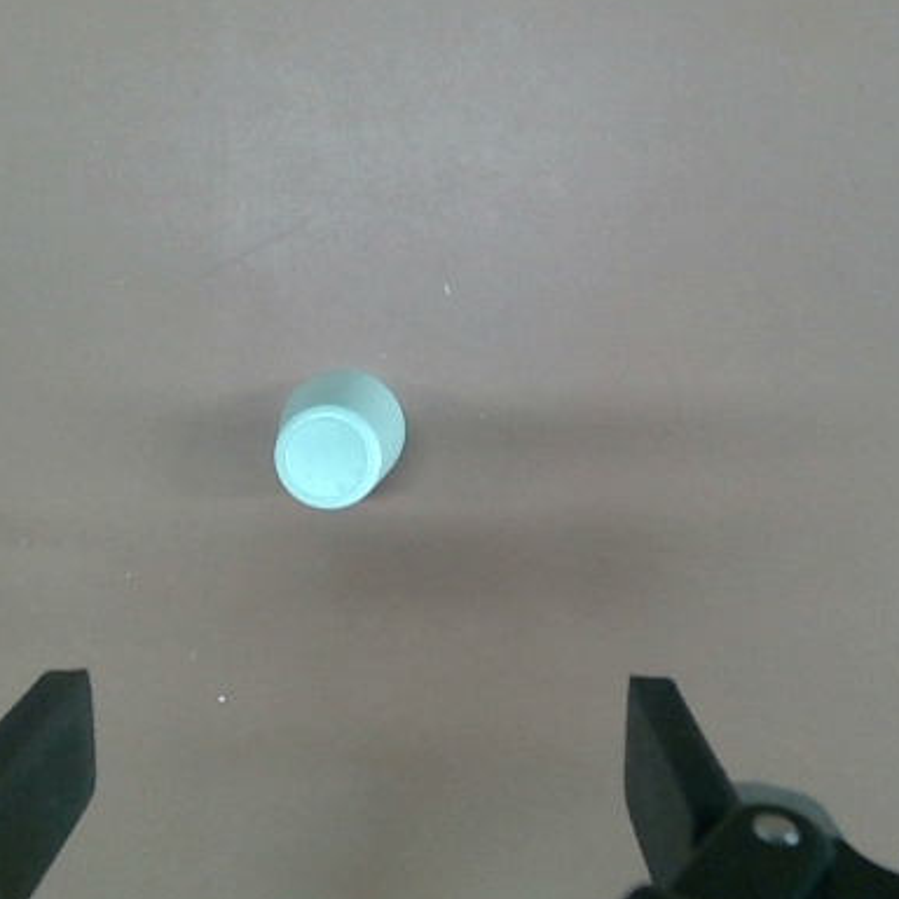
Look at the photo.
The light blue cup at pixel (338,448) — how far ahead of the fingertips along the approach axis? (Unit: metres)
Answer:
0.314 metres
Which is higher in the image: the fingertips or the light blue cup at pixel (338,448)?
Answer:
the light blue cup at pixel (338,448)
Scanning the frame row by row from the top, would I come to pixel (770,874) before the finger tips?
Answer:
no
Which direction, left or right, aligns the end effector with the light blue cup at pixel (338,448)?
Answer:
left
